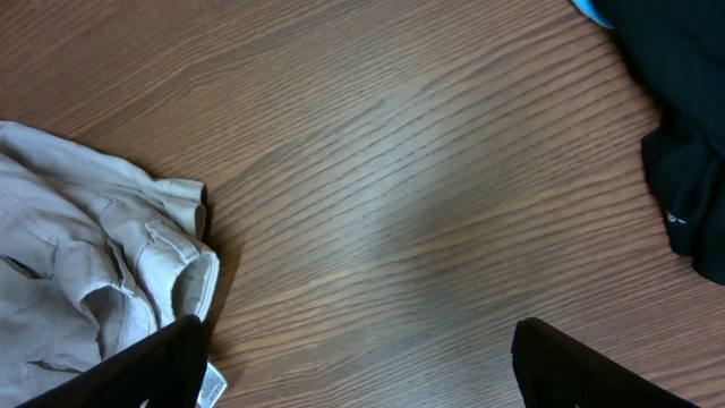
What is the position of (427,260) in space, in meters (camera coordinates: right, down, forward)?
(0.057, 0.048, 0.309)

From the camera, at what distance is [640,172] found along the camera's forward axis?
0.281m

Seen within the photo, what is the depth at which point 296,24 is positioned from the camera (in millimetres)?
315

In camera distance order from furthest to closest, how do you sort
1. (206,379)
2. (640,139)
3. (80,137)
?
(80,137), (206,379), (640,139)

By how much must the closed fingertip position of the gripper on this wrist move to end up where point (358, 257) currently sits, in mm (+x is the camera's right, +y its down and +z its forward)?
(0, 13, 223)

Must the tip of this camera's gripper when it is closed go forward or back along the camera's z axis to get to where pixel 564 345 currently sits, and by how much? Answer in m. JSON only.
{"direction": "back", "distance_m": 0.021}

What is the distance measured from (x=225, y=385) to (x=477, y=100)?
0.340 metres

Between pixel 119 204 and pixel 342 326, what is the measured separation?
22.6cm

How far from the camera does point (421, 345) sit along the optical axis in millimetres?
313

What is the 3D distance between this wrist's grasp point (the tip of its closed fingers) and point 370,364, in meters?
0.250

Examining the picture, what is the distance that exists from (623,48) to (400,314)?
0.274 m

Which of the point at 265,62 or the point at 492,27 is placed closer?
the point at 492,27

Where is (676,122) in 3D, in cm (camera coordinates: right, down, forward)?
(22.5, -5.6, 25.8)

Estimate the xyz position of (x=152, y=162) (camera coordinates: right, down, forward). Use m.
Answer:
(-0.193, -0.037, 0.342)

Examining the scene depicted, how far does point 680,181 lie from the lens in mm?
260

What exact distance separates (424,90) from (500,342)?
21.8 cm

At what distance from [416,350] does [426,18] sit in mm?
278

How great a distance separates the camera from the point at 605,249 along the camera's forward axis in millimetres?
288

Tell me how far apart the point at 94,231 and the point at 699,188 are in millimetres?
470

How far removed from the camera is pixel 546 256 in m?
0.295

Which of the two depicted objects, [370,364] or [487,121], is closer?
[487,121]

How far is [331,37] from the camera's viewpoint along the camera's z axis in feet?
1.022

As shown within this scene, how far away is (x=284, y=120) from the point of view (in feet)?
1.053

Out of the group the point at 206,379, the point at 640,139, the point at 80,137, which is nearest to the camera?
the point at 640,139

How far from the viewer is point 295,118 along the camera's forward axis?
320 mm

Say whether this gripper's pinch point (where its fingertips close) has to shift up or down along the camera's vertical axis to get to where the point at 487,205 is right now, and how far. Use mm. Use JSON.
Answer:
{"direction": "up", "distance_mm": 32}

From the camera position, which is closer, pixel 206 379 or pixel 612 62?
pixel 612 62
